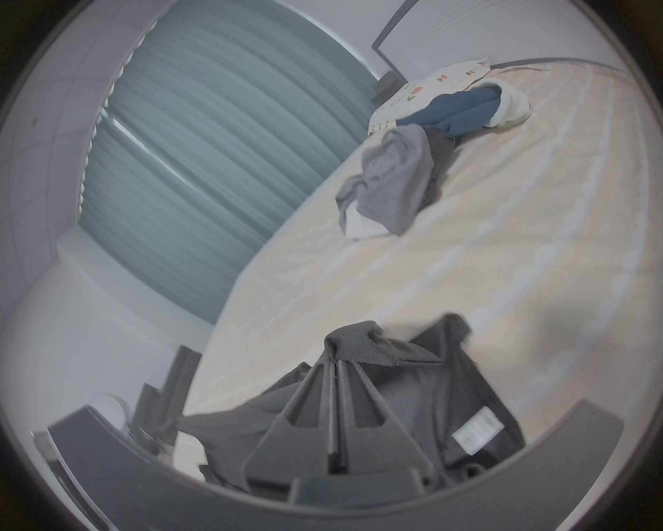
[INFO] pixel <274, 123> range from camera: 113 cm
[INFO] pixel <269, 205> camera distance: 148 cm
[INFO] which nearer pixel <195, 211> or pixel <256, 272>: Pixel <256, 272>
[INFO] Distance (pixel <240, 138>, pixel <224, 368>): 154 cm
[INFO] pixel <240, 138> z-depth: 114 cm
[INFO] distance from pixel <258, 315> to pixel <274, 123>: 141 cm
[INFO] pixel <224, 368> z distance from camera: 49 cm
